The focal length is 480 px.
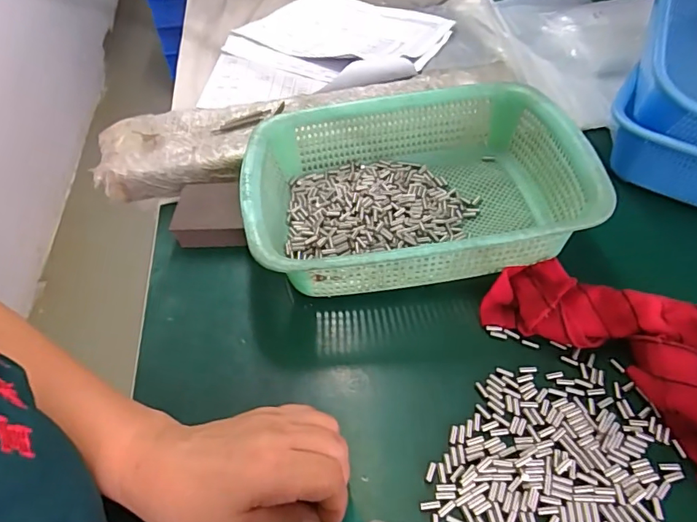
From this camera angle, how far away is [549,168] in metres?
0.47

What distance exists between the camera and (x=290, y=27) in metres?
0.80

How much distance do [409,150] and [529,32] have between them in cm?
36.8

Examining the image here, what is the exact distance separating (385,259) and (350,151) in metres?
0.21

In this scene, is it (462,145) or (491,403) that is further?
(462,145)

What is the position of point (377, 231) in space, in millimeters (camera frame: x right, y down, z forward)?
(27, -27, 443)

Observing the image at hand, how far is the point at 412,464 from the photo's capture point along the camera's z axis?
0.33 metres

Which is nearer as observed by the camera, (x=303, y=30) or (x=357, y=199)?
(x=357, y=199)

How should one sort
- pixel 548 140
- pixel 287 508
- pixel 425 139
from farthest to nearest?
pixel 425 139 → pixel 548 140 → pixel 287 508

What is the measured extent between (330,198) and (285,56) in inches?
14.21

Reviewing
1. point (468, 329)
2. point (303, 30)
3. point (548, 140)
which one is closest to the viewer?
point (468, 329)

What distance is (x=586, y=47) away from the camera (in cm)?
69.0

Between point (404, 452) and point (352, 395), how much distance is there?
0.195 feet

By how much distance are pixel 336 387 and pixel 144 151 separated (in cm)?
32.5

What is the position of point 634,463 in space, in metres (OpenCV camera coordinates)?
(0.193, 0.137, 0.321)

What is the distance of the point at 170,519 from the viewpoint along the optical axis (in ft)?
0.88

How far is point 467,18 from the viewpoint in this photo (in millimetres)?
793

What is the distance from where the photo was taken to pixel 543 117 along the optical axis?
0.47m

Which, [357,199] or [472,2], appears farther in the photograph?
[472,2]

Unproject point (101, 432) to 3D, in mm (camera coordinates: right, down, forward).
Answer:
(-147, 102, 285)

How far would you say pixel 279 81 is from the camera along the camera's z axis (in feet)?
2.27

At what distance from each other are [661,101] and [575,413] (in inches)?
12.45

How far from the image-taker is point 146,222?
178.2cm
